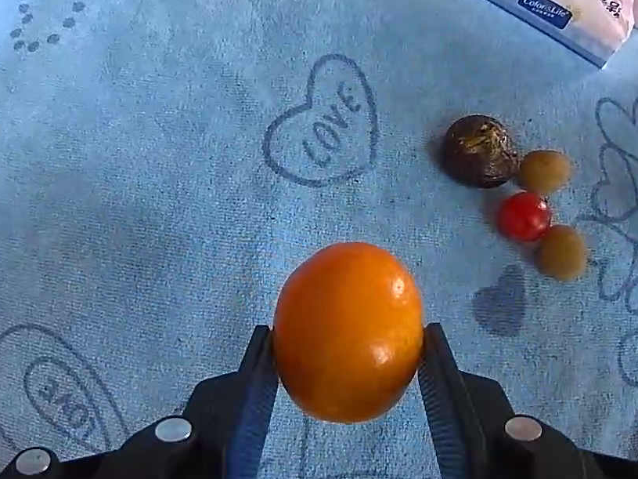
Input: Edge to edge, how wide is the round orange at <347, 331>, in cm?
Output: It measures about 3.5 cm.
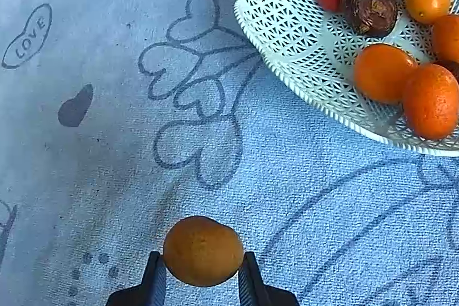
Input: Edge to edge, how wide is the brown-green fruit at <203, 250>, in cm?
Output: It measures about 2.6 cm.
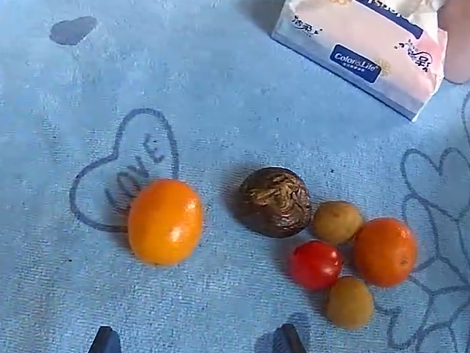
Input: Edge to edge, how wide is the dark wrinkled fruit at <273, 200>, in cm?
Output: It measures about 4.2 cm.
